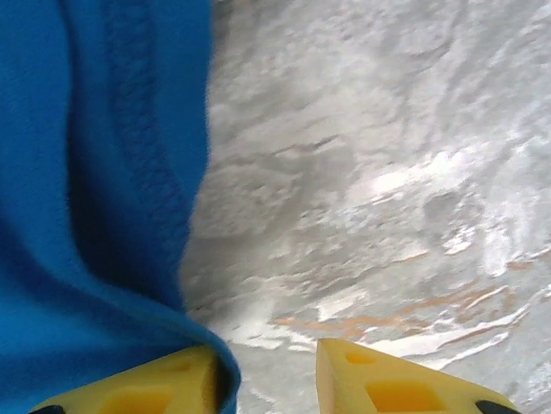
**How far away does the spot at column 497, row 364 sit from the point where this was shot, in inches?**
5.5 inches

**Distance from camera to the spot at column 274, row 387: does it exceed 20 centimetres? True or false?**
false

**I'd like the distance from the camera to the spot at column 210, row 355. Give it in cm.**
8.3 centimetres

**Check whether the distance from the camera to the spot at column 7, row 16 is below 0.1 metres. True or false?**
true

